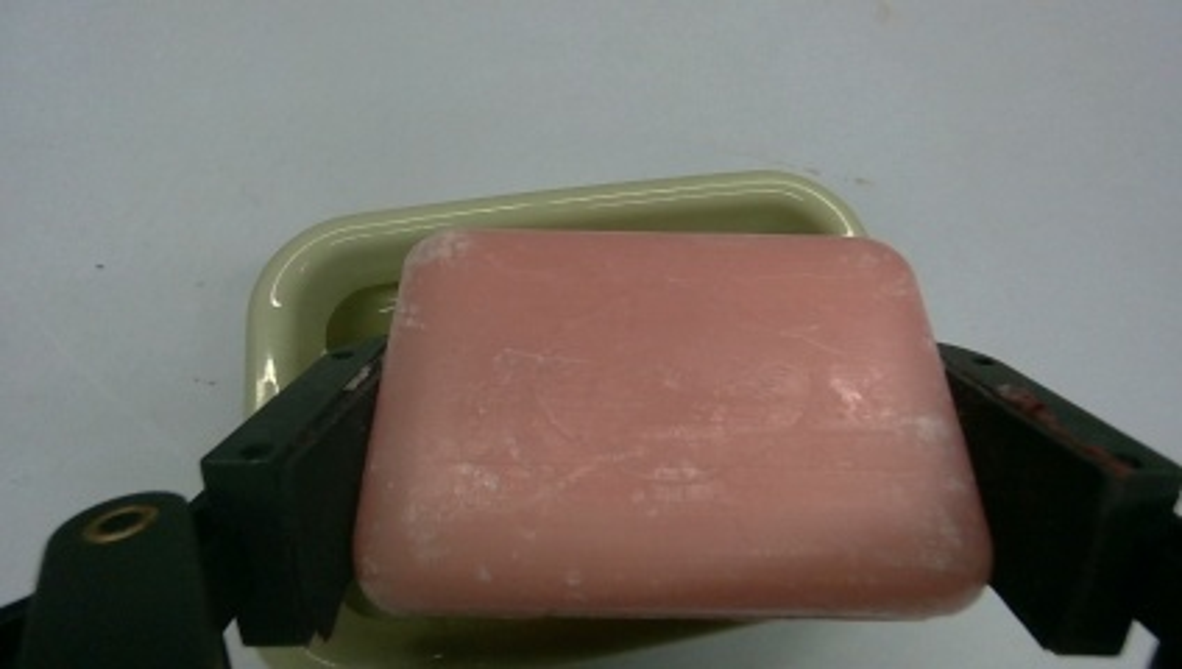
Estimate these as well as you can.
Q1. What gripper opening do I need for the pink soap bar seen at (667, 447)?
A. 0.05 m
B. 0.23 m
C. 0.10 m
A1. A

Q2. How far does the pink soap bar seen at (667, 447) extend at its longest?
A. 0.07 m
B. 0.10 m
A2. A

